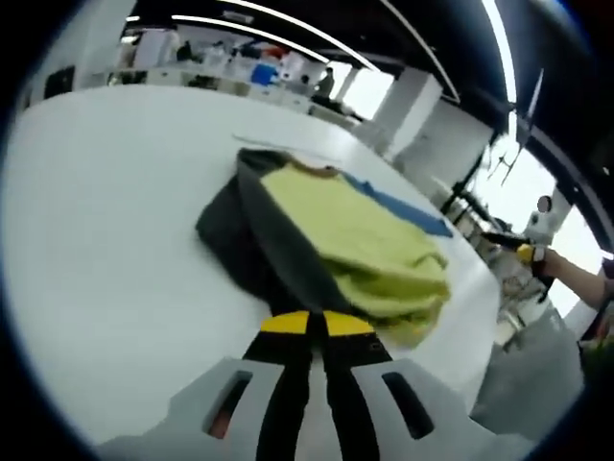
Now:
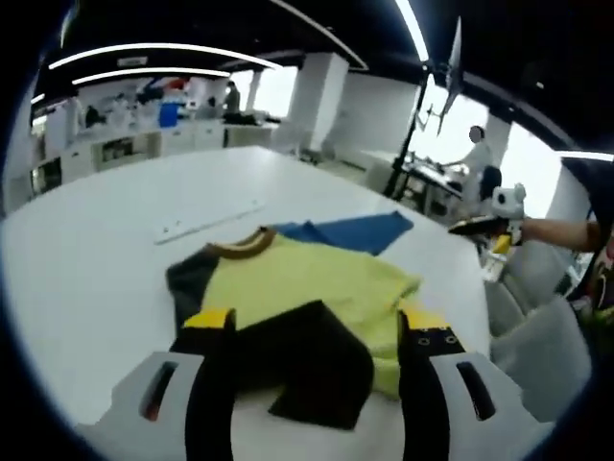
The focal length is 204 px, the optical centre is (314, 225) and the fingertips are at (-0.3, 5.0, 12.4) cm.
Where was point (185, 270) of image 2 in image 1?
[256, 155]
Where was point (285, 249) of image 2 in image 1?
[343, 186]
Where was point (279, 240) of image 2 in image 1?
[340, 178]
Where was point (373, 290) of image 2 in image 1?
[404, 243]
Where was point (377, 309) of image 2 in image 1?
[402, 255]
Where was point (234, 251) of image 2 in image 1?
[302, 164]
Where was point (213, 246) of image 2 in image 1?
[287, 153]
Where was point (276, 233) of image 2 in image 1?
[339, 173]
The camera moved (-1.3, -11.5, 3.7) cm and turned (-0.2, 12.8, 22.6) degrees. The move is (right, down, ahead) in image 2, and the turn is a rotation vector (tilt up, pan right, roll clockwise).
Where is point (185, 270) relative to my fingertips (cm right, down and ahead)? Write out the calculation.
Same point in image 1: (256, 155)
Lens distortion: too large to triangulate
Depth by eye ≈ 23.8 cm
Right of the camera ≈ -18.0 cm
Down from the camera ≈ 6.3 cm
From the fingertips = (right, down, depth) − fingertips = (-18.0, 6.3, 23.8) − (-0.3, 5.0, 12.4) = (-17.7, 1.3, 11.4) cm
Would closing now pinch that exact spot? no
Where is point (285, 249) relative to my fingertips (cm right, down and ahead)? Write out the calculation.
Same point in image 1: (343, 186)
Lens distortion: small
With the camera's turn undone = (343, 186) rotated by (0.2, -12.8, -22.6) degrees = (281, 186)
Disparity in y = 186 − 249 = -63 px
Pixels from centre = 186 − 225 = -39 px
Depth = (focal length × move down − pixels from centre × move ahead) / disparity = (204 × (-11.5) − (-39) × 3.7) / (-63) = (-2346 − (-144.3)) / (-63) = -2201.7 / (-63) = 34.9 cm
Right of the camera = (x − centre x) × depth / focal length = (285 − 314) × 34.9 / 204 = -5.0 cm
Down from the camera = (y − centre y) × depth / focal length = (249 − 225) × 34.9 / 204 = 4.1 cm
From the fingertips = (right, down, depth) − fingertips = (-5.0, 4.1, 34.9) − (-0.3, 5.0, 12.4) = (-4.7, -0.9, 22.5) cm
Would closing now pinch that exact spot? no
